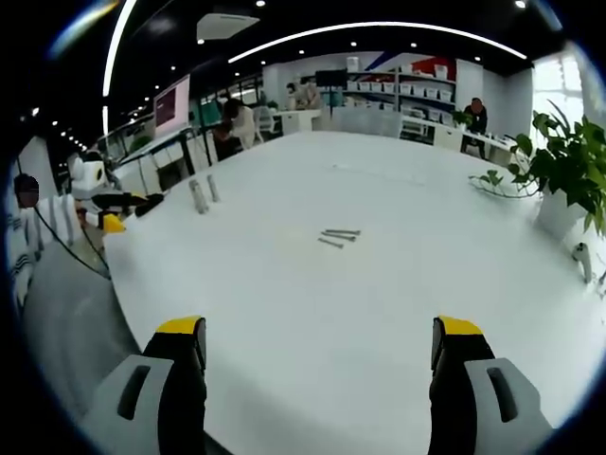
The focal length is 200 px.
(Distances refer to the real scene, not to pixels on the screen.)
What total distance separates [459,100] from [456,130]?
228.3 centimetres

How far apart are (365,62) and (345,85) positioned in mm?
1876

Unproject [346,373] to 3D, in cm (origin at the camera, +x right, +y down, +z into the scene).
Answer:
(2.9, 12.3, 14.1)

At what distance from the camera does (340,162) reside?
1.881ft

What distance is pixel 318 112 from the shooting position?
11.271ft

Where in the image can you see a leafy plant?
[559,161]

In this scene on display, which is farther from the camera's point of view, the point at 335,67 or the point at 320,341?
the point at 335,67

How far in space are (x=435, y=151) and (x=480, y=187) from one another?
0.376m

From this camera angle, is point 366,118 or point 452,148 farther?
point 452,148

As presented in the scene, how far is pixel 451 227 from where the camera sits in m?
0.294

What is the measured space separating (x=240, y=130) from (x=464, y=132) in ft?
9.557

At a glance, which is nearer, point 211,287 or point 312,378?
point 312,378

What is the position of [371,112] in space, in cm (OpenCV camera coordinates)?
(32.5, -66.0, 94.1)

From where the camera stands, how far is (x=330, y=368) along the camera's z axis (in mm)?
147

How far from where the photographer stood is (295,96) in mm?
4381

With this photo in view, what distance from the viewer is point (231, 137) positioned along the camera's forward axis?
209.2 centimetres

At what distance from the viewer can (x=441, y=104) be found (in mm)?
3142

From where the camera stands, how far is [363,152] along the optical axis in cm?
67.0
